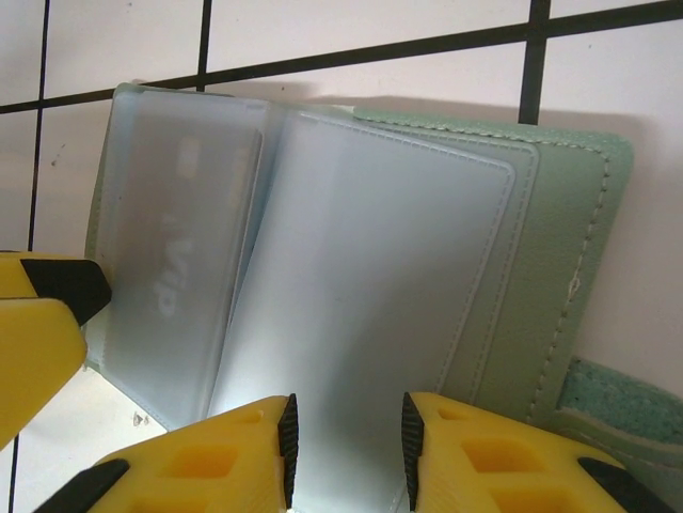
If the robot grabbed the VIP card near (187, 235) when it meant to grab the blank sleeve near (374, 289), did it err to the right or left? Left
Splitting the picture with one vertical line so the blank sleeve near (374, 289) and the VIP card near (187, 235) land on different sides, which side gets the blank sleeve near (374, 289): right or left? Right
